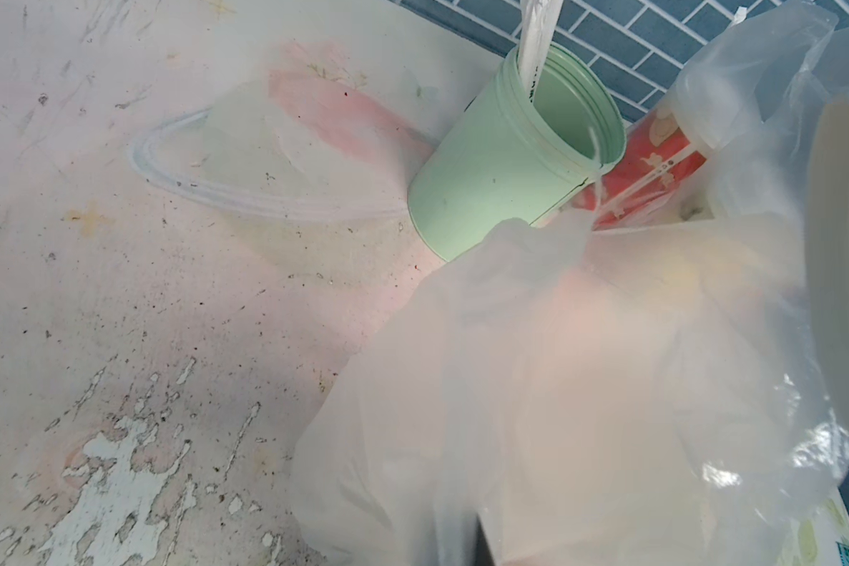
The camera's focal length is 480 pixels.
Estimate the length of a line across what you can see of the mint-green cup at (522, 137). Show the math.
Physical span ≈ 18.2 cm
Endpoints: (411, 218), (600, 81)
Span in pixels = √((600 - 411)² + (218 - 81)²) = 233 px
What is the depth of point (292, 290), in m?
0.340
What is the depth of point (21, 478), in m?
0.230
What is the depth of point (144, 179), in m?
0.318
